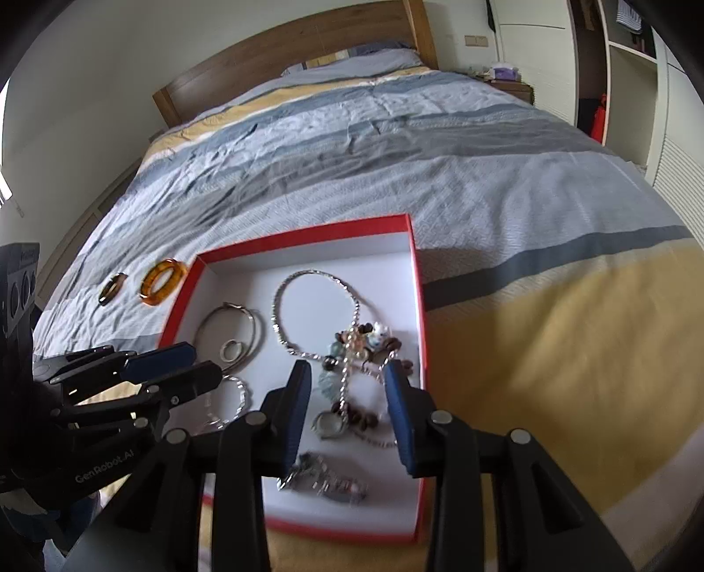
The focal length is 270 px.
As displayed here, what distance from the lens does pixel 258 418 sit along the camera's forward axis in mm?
75

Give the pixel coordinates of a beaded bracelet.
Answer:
(352, 352)

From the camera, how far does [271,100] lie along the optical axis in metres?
0.98

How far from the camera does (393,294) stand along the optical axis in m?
0.19

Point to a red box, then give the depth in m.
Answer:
(308, 233), 0.209 m

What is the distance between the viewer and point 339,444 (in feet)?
0.47

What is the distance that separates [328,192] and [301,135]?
0.33 m

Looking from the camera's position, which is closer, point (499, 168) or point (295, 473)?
point (295, 473)

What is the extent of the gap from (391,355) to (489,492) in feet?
0.34

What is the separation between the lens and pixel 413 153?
12.47 inches

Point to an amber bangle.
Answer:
(164, 282)

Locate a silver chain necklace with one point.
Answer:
[282, 308]

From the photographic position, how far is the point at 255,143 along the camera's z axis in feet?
1.95

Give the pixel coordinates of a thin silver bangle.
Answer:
(211,326)

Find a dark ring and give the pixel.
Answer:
(112, 288)

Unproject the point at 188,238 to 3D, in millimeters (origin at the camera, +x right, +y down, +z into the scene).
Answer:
(-240, -86, 347)

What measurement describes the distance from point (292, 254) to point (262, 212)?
135 mm

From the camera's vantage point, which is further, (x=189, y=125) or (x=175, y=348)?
(x=189, y=125)

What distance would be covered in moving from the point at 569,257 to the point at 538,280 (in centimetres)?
4.2

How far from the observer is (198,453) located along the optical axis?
2.46 inches

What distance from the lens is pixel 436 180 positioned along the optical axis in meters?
0.26

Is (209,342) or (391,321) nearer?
(391,321)

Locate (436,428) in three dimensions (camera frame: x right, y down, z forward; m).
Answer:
(0.027, 0.040, 0.072)
